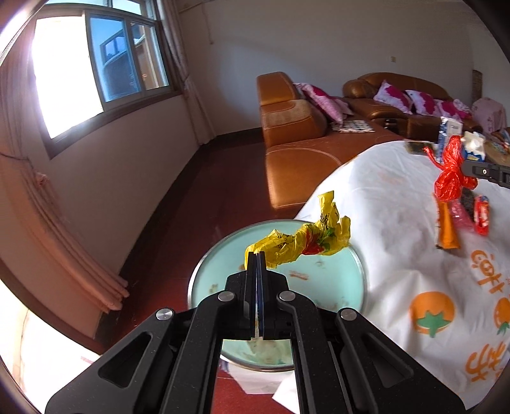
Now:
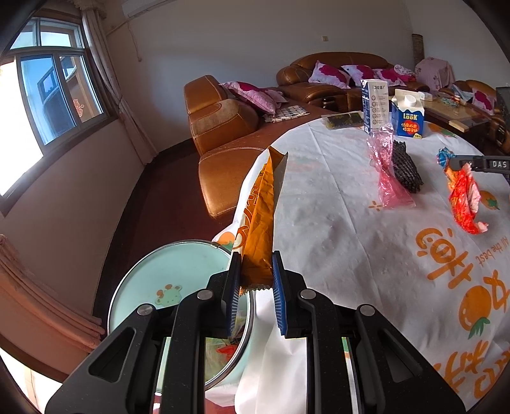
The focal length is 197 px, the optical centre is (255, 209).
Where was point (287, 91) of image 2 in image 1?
[352, 104]
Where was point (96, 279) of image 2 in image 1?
[130, 242]
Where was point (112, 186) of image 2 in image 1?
[165, 157]
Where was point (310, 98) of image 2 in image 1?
[375, 116]
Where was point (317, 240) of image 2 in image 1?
[414, 239]
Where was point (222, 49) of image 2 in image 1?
[294, 49]
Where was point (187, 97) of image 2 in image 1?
[260, 89]
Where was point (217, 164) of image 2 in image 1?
[286, 159]
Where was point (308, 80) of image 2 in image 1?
[373, 97]
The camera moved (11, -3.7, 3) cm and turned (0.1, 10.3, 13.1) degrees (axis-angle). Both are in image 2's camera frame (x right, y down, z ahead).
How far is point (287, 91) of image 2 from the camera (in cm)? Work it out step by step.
Same point in image 1: (352, 104)
Lens distortion: too large to triangulate
Depth: about 197.4 cm
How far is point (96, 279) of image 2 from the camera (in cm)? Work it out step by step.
Same point in image 1: (130, 242)
Lens distortion: too large to triangulate
Depth: about 90.5 cm
